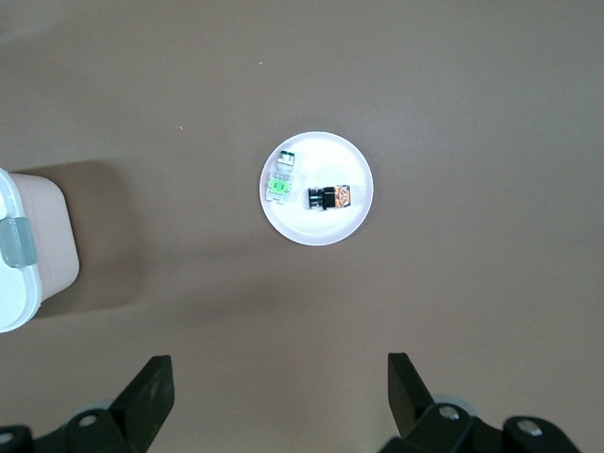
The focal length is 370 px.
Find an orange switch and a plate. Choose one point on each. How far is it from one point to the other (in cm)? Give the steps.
Orange switch: pixel (329, 197), depth ≈ 59.2 cm
Plate: pixel (321, 229), depth ≈ 61.9 cm
Gap in the image plane ≈ 5.3 cm
Depth gap = 61.9 − 59.2 = 2.7 cm
Straight-line distance = √(gap in the image plane² + depth gap²) = √(5.3² + 2.7²) = 5.9 cm
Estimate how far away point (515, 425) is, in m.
0.097
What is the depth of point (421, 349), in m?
0.643
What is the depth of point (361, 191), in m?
0.606
